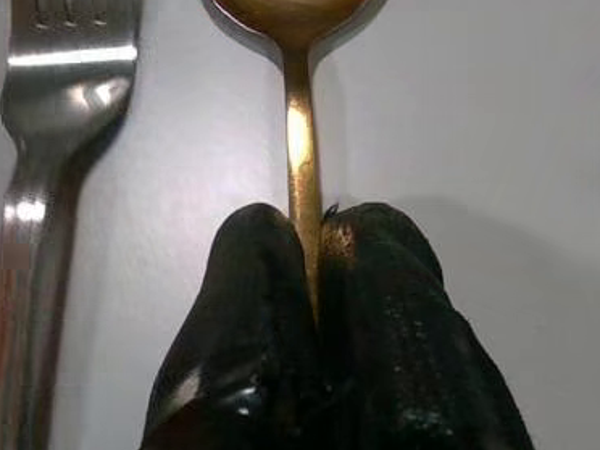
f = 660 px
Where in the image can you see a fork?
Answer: (x=54, y=112)
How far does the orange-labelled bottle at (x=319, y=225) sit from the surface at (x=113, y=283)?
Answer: no orange-labelled bottle visible
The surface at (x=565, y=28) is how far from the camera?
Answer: 12.9 centimetres
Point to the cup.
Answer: not in the image
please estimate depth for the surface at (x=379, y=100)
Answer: 12.3 centimetres
